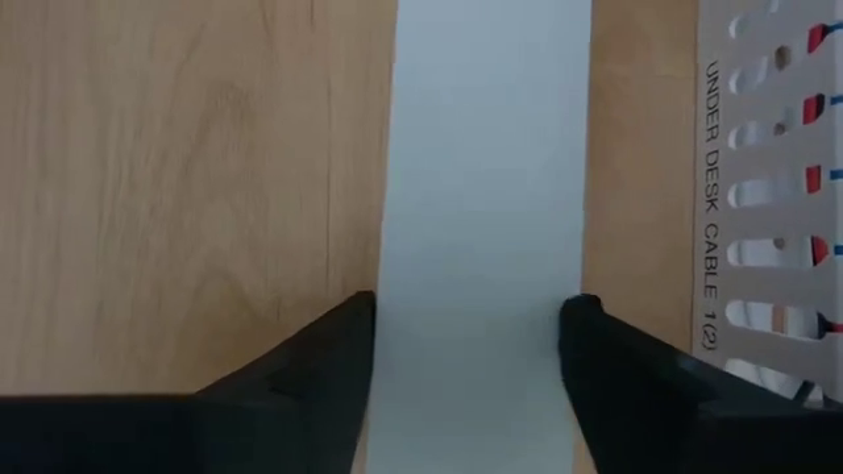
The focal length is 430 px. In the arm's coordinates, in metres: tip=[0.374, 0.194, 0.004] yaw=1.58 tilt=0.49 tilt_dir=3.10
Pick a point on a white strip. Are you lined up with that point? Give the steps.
White strip: at (481, 250)
Where the gripper would land: (465, 311)
Error right in the image ≈ 0.003 m
Error up in the image ≈ 0.014 m
Image right, in the arm's axes = (cos(yaw), sin(yaw)) = (cos(1.58), sin(1.58)) = (-0.009, 1.000)
Image up, in the arm's axes = (-sin(yaw), cos(yaw)) = (-1.000, -0.009)
Move = error right × image right + error up × image up = 0.003 × (-0.009, 1.000) + 0.014 × (-1.000, -0.009) = (-0.014, 0.003) m
New position = tip + move = (0.374, 0.194) + (-0.014, 0.003) = (0.360, 0.197) m
Distance to move = √((-0.014)² + 0.003²) = 0.014 m
Lined up (within 0.02 m)? 0.014 < 0.02, so yes
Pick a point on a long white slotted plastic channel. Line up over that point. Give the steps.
Long white slotted plastic channel: at (765, 291)
Where the gripper would land: (465, 311)
Error right in the image ≈ 0.067 m
Error up in the image ≈ 0.004 m
Image right, in the arm's axes = (cos(yaw), sin(yaw)) = (cos(1.58), sin(1.58)) = (-0.009, 1.000)
Image up, in the arm's axes = (-sin(yaw), cos(yaw)) = (-1.000, -0.009)
Move = error right × image right + error up × image up = 0.067 × (-0.009, 1.000) + 0.004 × (-1.000, -0.009) = (-0.005, 0.067) m
New position = tip + move = (0.374, 0.194) + (-0.005, 0.067) = (0.369, 0.261) m
Distance to move = √((-0.005)² + 0.067²) = 0.067 m
Lined up to begin with (within 0.02 m)? 0.067 ≥ 0.02, so no
